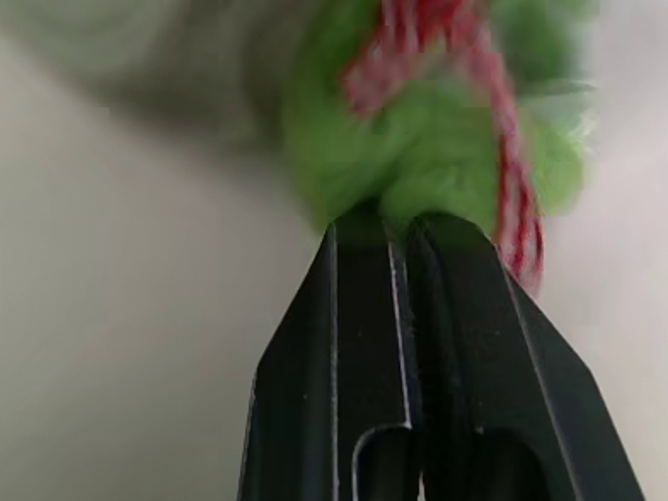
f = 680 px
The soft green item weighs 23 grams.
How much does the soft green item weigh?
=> 23 grams
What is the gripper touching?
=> It appears to be gripping a soft, bright green item with a red and white cord on it.
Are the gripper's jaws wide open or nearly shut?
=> Nearly shut
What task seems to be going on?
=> The gripper seems to be picking up or moving a soft green item.
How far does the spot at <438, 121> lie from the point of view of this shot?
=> 9.0cm
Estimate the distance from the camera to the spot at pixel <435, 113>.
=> 9.0cm
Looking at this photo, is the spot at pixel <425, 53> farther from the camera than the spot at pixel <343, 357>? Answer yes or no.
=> yes
